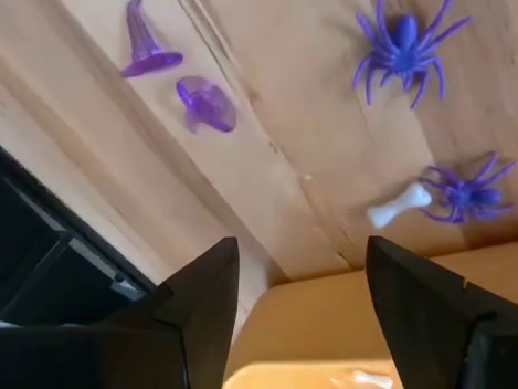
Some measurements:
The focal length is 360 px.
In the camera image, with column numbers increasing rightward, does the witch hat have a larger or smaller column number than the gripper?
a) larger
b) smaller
b)
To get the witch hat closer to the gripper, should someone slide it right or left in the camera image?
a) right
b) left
a)
